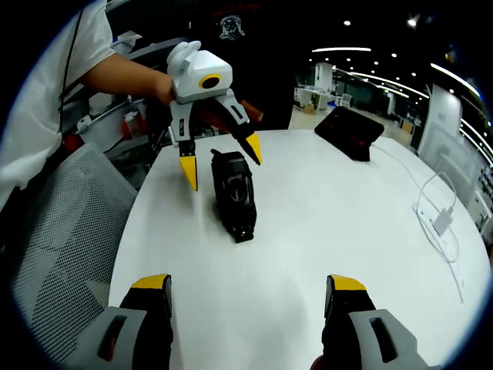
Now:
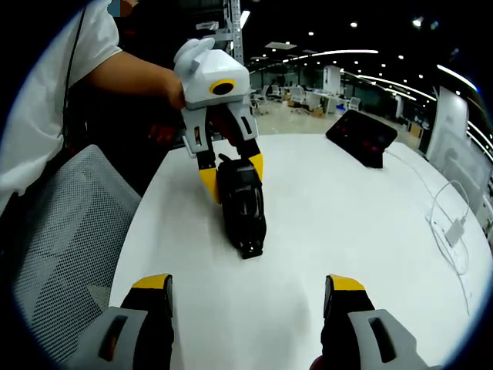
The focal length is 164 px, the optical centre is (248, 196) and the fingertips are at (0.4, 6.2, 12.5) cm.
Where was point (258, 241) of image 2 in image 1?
[249, 226]
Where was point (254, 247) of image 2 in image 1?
[246, 232]
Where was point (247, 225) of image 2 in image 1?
[239, 210]
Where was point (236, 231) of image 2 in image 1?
[229, 216]
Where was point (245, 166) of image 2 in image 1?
[236, 158]
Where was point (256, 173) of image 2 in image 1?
[246, 163]
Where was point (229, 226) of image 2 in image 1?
[223, 212]
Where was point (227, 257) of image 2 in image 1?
[221, 247]
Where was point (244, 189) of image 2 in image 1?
[236, 177]
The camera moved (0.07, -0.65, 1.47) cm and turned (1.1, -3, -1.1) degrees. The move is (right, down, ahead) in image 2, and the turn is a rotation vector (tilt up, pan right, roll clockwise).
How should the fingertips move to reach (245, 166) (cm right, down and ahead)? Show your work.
Match in image 1: (236, 158)
Lens distortion: small
Without the rotation = (236, 158) rotated by (-1.1, 3, 1.1) degrees = (245, 161)
Disparity in y = 161 − 166 = -5 px, too small to triangulate
Depth by eye ≈ 17.2 cm
Right of the camera = (x − centre x) × depth ÷ focal length = (245 − 248) × 17.2 ÷ 164 = -0.3 cm
Down from the camera = (y − centre y) × depth ÷ focal length = (166 − 196) × 17.2 ÷ 164 = -3.1 cm
From the fingertips = (right, down, depth) − fingertips = (-0.3, -3.1, 17.2) − (0.4, 6.2, 12.5) = (-0.7, -9.3, 4.7) cm
If I closed now, would that point be between the fingertips? no
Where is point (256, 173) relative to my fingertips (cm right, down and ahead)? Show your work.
Match in image 1: (246, 163)
Lens distortion: small
Without the rotation = (246, 163) rotated by (-1.1, 3, 1.1) degrees = (255, 166)
Disparity in y = 166 − 173 = -7 px, too small to triangulate
Depth by eye ≈ 17.2 cm
Right of the camera = (x − centre x) × depth ÷ focal length = (256 − 248) × 17.2 ÷ 164 = 0.8 cm
Down from the camera = (y − centre y) × depth ÷ focal length = (173 − 196) × 17.2 ÷ 164 = -2.4 cm
From the fingertips = (right, down, depth) − fingertips = (0.8, -2.4, 17.2) − (0.4, 6.2, 12.5) = (0.4, -8.6, 4.7) cm
If I closed now, would that point be between the fingertips? no
